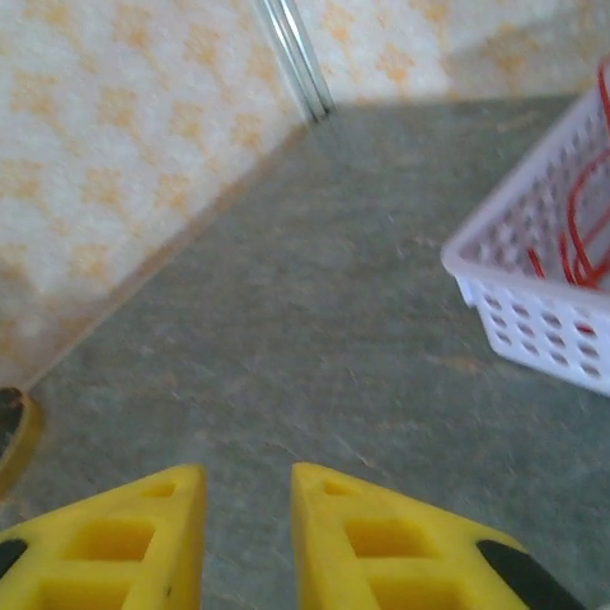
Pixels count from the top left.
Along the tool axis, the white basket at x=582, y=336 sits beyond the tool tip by 0.124 metres.
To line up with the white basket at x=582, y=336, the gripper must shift right.
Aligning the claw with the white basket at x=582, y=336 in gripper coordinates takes 0.150 metres to the right and 0.039 metres down.
